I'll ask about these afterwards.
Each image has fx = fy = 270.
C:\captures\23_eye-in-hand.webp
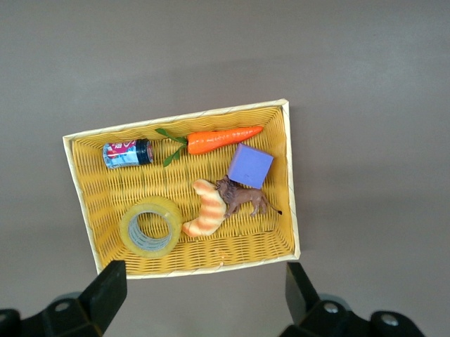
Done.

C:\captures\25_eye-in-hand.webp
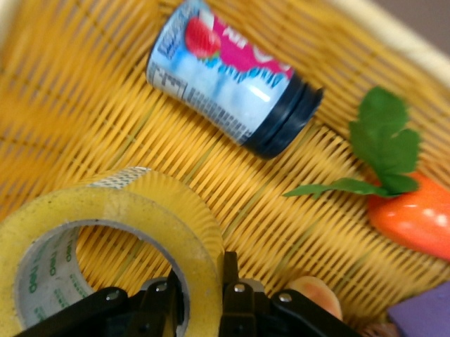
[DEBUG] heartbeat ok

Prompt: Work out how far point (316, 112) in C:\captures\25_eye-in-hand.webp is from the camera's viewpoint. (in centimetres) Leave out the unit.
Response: 16.7

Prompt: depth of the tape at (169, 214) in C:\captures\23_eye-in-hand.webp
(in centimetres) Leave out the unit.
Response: 50.0

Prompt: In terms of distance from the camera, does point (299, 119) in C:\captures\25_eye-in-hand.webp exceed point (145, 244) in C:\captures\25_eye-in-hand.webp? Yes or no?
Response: No

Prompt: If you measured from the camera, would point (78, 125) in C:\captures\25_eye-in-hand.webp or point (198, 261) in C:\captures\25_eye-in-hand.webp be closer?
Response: point (198, 261) in C:\captures\25_eye-in-hand.webp

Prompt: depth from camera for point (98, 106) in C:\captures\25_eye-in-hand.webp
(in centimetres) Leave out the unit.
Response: 17.2

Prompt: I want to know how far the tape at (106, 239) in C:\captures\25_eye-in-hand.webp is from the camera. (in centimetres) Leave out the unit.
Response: 18.6

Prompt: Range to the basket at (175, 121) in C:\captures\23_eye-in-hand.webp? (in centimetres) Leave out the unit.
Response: 46.0

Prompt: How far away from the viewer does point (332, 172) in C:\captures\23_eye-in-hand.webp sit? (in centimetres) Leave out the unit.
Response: 53.8

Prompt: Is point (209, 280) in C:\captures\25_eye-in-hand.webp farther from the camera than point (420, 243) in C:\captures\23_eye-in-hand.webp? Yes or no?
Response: No

